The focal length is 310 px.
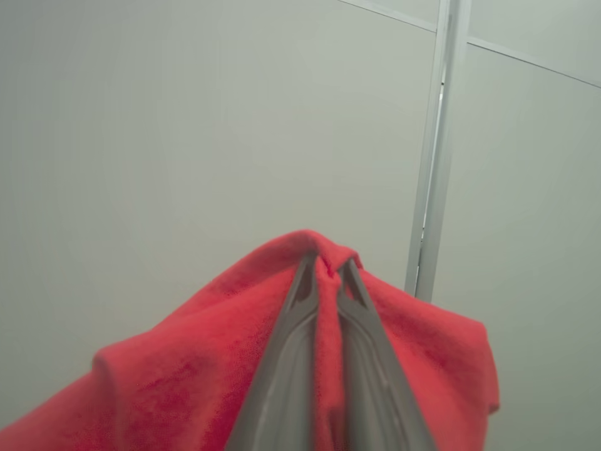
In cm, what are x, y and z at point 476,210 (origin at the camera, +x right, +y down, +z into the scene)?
(43.4, -3.9, 71.7)

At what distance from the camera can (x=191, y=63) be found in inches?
22.21

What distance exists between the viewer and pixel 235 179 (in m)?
0.60

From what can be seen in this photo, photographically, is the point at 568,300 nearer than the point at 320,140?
No

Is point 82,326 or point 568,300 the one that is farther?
point 568,300

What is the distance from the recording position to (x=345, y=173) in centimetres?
64.2

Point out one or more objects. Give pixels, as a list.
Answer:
- red cloth (426,351)

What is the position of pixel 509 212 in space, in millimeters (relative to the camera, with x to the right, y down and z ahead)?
(538, -35, 735)

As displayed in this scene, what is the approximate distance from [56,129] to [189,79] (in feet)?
0.75

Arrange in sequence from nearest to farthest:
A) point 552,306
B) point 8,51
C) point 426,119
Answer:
point 8,51 < point 426,119 < point 552,306

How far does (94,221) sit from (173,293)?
0.591 feet

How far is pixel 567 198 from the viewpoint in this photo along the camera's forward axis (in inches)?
30.18

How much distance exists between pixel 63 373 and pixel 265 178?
49.5 centimetres

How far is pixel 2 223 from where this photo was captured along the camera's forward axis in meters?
0.52

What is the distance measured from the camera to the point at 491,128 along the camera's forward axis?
2.315 ft

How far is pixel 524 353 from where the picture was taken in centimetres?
77.2

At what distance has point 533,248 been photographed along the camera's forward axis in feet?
2.49

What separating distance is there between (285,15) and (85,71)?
35.5 centimetres
